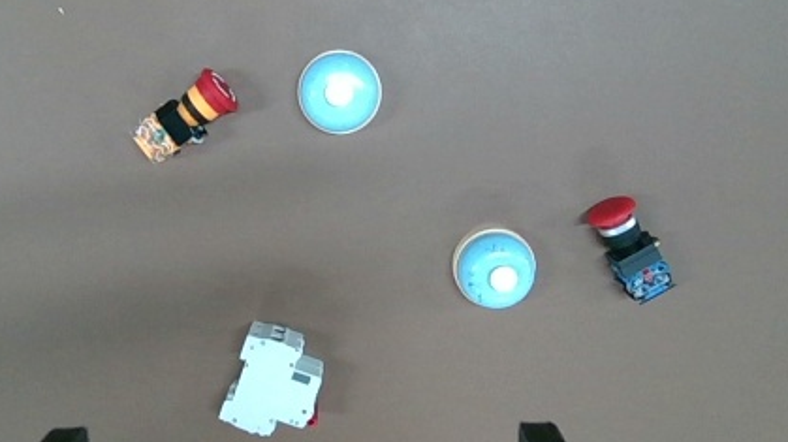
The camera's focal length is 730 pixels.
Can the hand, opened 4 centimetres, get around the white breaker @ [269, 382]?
no
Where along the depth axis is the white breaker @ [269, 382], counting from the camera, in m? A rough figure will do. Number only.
0.56
